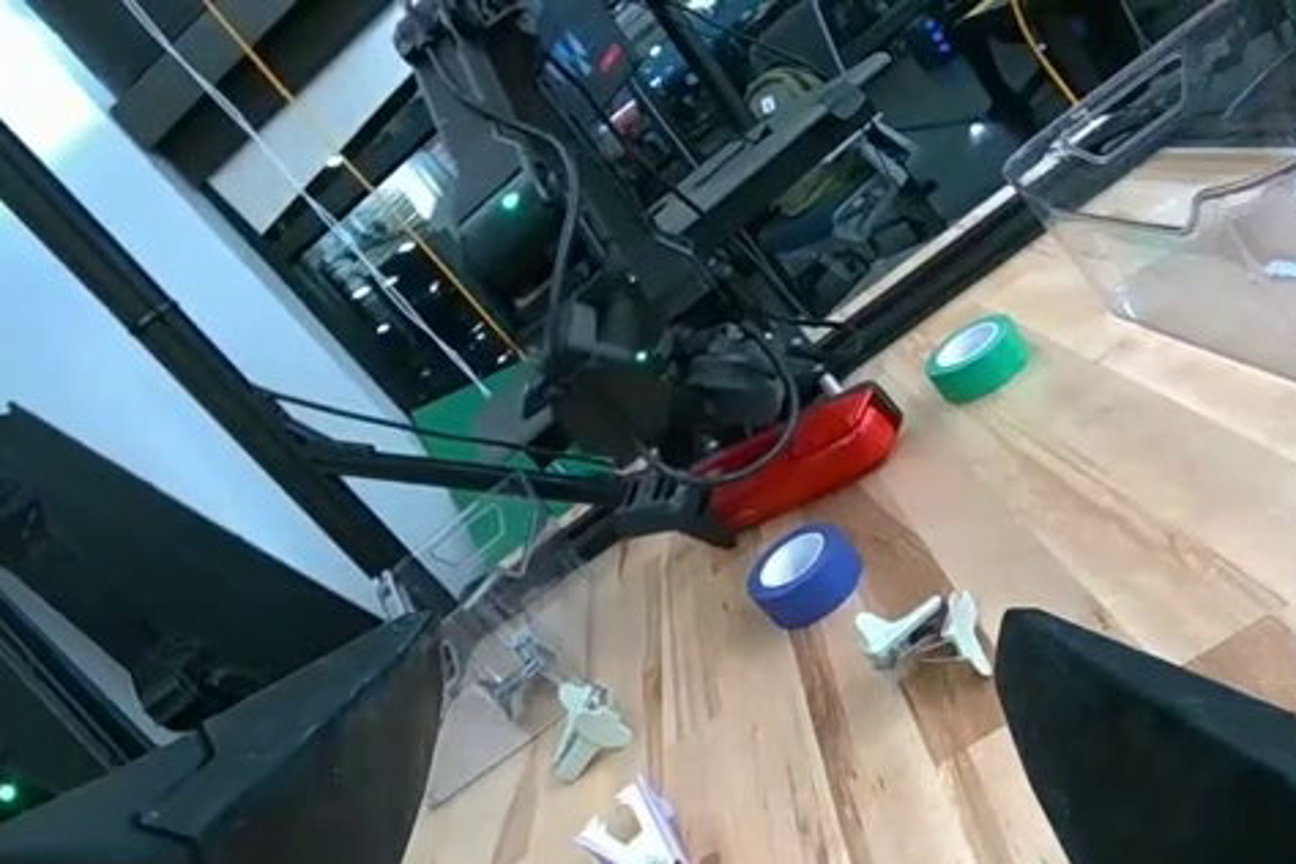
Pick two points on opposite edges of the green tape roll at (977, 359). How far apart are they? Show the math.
Real size ~ 5.8 cm
Opposite edges: (932, 384), (1020, 340)
Size in pixels = sqrt((1020 - 932)**2 + (384 - 340)**2) = 98 px
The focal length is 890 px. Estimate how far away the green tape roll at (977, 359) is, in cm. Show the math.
Distance from the camera = focal length * real size / size in pixels = 890 * 5.8 / 98 = 52.7 cm
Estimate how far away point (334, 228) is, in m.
3.517
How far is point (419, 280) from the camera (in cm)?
360.5
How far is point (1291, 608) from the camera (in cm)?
29.4
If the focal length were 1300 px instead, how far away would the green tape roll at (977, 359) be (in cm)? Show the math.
Distance from the camera = focal length * real size / size in pixels = 1300 * 5.8 / 98 = 76.9 cm
